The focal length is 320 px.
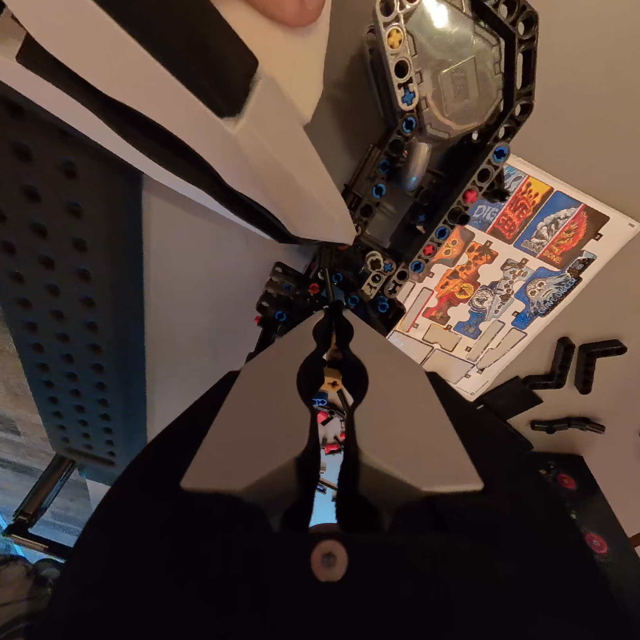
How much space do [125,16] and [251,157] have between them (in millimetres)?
29

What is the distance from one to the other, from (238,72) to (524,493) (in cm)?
10.0

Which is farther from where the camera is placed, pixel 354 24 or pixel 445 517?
pixel 354 24

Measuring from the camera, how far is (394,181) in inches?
5.20

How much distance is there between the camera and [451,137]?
11.6 cm

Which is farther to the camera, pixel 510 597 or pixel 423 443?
pixel 423 443

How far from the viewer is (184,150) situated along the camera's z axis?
0.334ft

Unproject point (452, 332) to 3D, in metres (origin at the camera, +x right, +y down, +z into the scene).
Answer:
(0.092, 0.010, 0.214)

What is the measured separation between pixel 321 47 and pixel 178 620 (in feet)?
0.400

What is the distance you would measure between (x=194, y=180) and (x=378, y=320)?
0.090 metres

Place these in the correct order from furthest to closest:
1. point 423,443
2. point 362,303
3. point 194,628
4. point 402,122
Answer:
point 362,303
point 402,122
point 423,443
point 194,628

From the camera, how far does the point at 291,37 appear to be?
0.083 m

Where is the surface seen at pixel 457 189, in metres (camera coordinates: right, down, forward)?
(0.054, -0.050, 0.124)

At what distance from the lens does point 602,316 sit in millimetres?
189

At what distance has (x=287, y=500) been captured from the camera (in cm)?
6.9

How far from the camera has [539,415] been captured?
0.236m

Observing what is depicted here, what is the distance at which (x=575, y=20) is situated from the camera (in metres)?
0.133

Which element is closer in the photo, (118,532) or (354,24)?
(118,532)

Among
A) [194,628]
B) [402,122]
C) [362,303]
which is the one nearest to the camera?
[194,628]

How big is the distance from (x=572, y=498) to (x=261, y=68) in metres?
0.310

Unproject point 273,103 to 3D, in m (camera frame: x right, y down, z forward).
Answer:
(-0.010, -0.047, 0.074)

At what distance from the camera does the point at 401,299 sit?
0.679 feet

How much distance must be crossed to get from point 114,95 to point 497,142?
0.388ft
